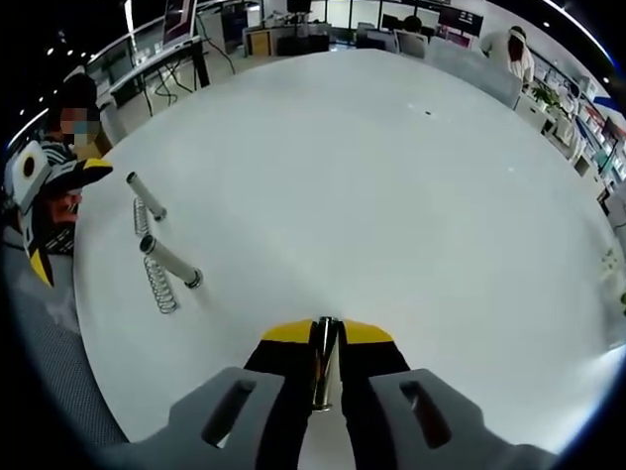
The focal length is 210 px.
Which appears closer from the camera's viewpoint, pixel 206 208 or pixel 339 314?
pixel 339 314

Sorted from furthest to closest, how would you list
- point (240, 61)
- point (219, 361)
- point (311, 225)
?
point (240, 61), point (311, 225), point (219, 361)

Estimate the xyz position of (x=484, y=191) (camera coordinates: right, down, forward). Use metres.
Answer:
(0.201, -0.050, 0.182)

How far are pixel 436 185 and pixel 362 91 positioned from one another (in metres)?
0.26

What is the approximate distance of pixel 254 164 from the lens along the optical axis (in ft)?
0.68

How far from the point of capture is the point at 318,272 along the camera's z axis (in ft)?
0.47

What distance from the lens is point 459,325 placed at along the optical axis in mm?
114

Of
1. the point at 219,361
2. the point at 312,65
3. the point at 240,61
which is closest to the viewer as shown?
the point at 219,361

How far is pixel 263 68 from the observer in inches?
17.16

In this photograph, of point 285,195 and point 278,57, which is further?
point 278,57

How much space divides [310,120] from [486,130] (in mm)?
364

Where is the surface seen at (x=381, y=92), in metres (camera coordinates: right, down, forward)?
(0.131, -0.276, 0.323)

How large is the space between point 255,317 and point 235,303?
0.02m

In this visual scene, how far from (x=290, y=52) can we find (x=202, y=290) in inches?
191.20

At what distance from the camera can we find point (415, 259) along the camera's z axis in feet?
0.47

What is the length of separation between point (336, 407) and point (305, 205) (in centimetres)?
15.3

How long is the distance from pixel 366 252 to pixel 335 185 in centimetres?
7.0

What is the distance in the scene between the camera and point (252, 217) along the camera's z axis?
169 mm

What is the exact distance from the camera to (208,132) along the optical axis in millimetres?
256

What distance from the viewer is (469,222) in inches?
6.29

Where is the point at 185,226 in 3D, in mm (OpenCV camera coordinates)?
(-117, -7, 167)

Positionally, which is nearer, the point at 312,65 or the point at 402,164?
the point at 402,164

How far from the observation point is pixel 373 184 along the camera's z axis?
7.27 inches
